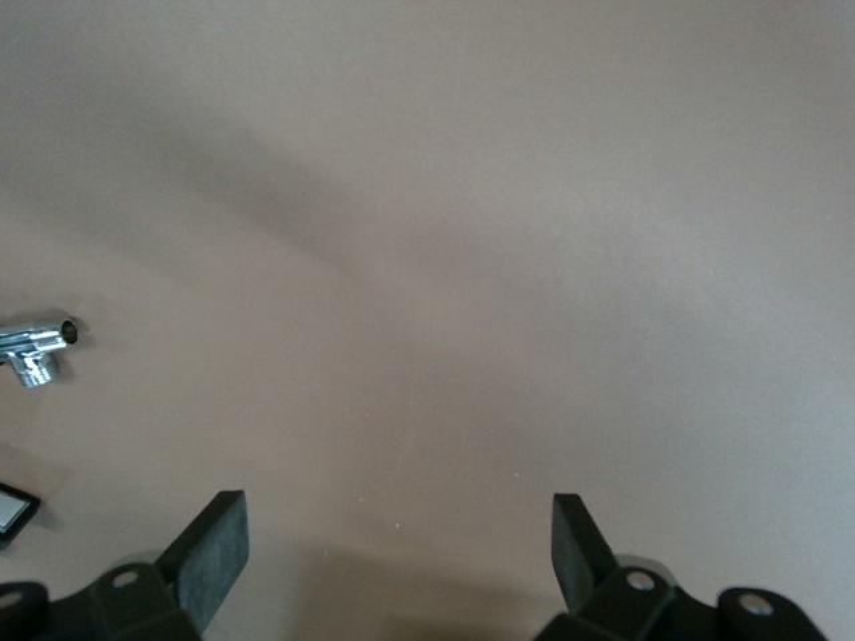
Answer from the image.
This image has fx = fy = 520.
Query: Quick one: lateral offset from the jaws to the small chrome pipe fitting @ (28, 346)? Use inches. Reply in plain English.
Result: Taken left-right from the claw, the small chrome pipe fitting @ (28, 346) is located 8.7 inches left.
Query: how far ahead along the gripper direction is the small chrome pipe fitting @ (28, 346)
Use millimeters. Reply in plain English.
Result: Looking down the gripper's axis, the fingertips are behind the small chrome pipe fitting @ (28, 346) by 135 millimeters.
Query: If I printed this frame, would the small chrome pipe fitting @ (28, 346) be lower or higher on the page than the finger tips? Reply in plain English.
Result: The small chrome pipe fitting @ (28, 346) is higher in the frame.
